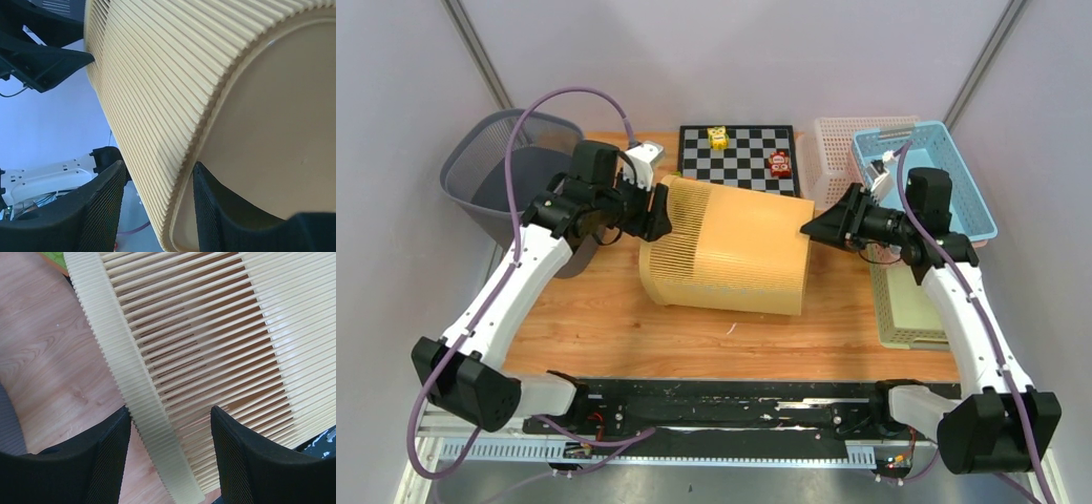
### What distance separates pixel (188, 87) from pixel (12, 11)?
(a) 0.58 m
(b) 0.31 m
(b)

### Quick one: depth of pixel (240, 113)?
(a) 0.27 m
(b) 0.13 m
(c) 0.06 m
(b)

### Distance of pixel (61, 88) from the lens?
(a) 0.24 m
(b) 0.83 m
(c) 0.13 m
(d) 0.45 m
(b)

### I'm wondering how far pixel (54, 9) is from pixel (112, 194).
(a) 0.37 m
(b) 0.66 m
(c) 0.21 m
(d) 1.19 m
(b)

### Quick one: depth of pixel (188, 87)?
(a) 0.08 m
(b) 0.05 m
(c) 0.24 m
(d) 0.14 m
(d)

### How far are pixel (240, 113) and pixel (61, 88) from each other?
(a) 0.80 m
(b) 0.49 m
(a)

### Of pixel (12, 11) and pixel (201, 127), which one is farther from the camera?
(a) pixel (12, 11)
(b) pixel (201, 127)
(a)

